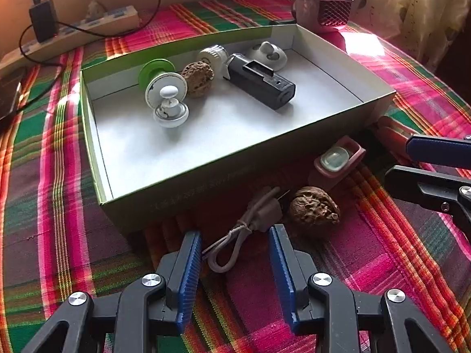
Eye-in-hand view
Is the breadth of the walnut at pixel (314, 210) smaller than 1 cm? True or false? false
Estimate the camera's range to the plaid cloth at pixel (32, 217). (Unit: centimetres) 12.8 cm
what depth is the box at pixel (194, 172) at
(Unit: centimetres) 11.8 cm
How far away from the viewer does the walnut at pixel (314, 210) sit? (Unit: centimetres) 12.1 cm
